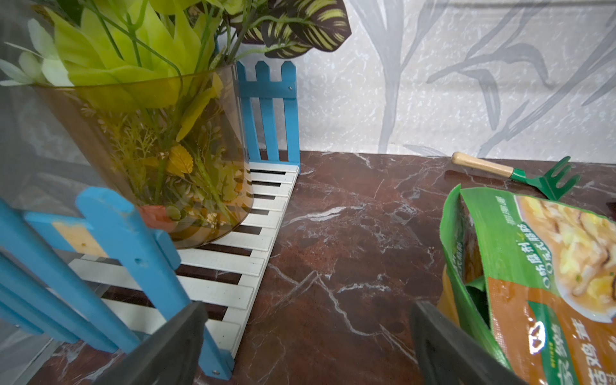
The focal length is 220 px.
Find the displacement vector from the gripper fingertips to the packet, in inches, with components along the camera axes, x right, y up, z forward.
(5.2, 0.7, 1.2)
I'm trying to figure out where the wooden handle is compared to the tips of the gripper fingers. Can you give me x, y, z in inches? The axes follow the camera: x right, y up, z forward.
(10.8, 4.1, 11.1)
